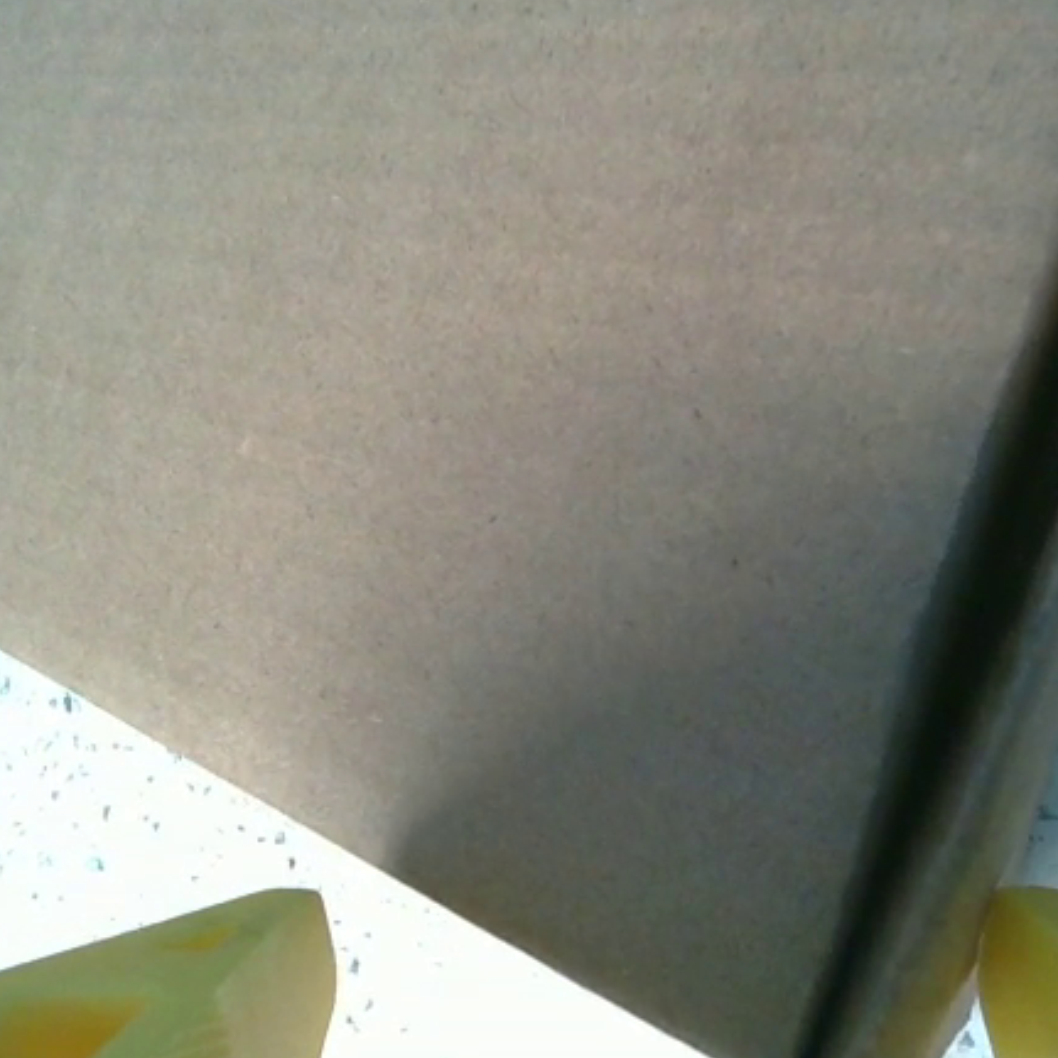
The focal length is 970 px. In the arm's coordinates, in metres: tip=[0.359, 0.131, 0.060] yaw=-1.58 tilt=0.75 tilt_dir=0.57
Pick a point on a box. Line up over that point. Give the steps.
Box: at (556, 423)
Going straight down, the gripper lands at: (653, 936)
Error right in the image ≈ -0.005 m
Error up in the image ≈ 0.050 m
Image right, in the arm's axes = (cos(yaw), sin(yaw)) = (cos(-1.58), sin(-1.58)) = (-0.009, -1.000)
Image up, in the arm's axes = (-sin(yaw), cos(yaw)) = (1.000, -0.009)
Move = error right × image right + error up × image up = -0.005 × (-0.009, -1.000) + 0.050 × (1.000, -0.009) = (0.050, 0.005) m
New position = tip + move = (0.359, 0.131) + (0.050, 0.005) = (0.409, 0.136) m
Length of the move = √(0.050² + 0.005²) = 0.050 m
Lined up to begin with (within 0.02 m)? 0.050 ≥ 0.02, so no
